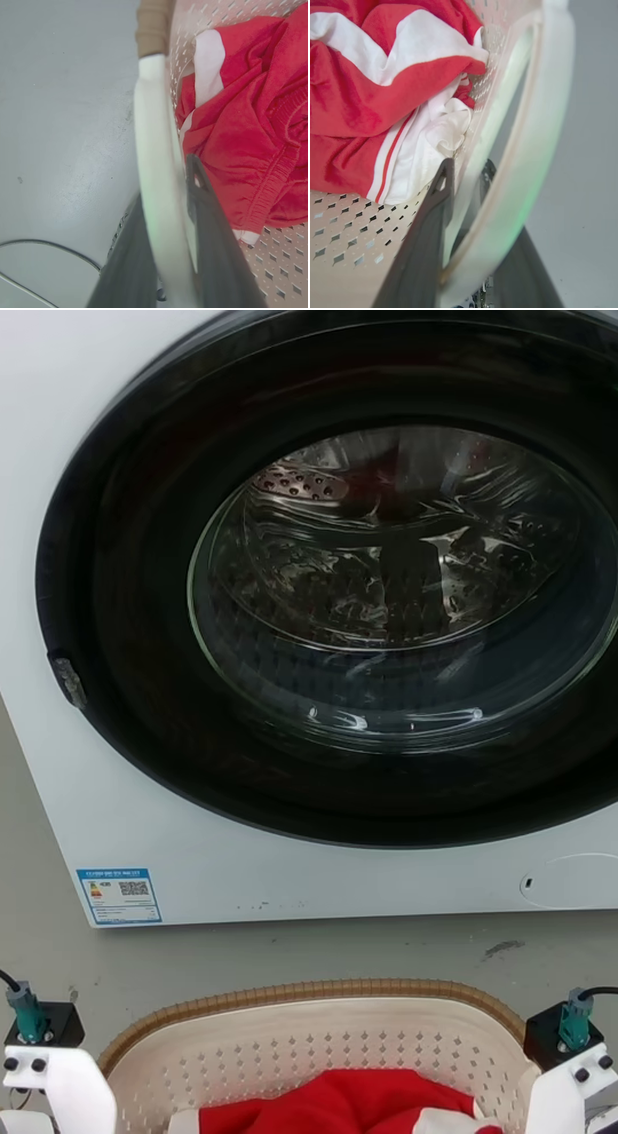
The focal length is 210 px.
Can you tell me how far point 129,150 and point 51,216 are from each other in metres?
0.197

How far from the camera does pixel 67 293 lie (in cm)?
46.8

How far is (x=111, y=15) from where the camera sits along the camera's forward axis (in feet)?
1.128

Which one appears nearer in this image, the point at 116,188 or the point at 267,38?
the point at 267,38

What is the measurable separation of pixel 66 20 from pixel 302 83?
0.364 m

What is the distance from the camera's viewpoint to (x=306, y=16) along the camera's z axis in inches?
6.46

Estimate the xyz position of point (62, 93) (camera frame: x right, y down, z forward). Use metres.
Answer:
(-0.155, -0.103, 0.376)

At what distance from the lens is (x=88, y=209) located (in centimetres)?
42.3

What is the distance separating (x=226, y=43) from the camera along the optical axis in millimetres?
190

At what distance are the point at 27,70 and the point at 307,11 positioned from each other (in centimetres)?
40.5

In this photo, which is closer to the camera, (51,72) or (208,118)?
(208,118)

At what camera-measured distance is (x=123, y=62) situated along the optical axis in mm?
360

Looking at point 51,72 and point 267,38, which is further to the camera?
point 51,72

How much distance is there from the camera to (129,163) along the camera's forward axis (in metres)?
0.408

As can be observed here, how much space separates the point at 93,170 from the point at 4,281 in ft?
0.986

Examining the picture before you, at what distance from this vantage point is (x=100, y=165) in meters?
0.405

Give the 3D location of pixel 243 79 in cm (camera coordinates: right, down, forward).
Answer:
(8.8, -7.4, 19.6)

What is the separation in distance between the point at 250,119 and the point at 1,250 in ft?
1.693

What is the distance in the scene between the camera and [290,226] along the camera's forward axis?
0.233m

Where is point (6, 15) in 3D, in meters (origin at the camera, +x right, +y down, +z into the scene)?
(-0.239, -0.225, 0.352)

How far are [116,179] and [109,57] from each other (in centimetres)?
21.7
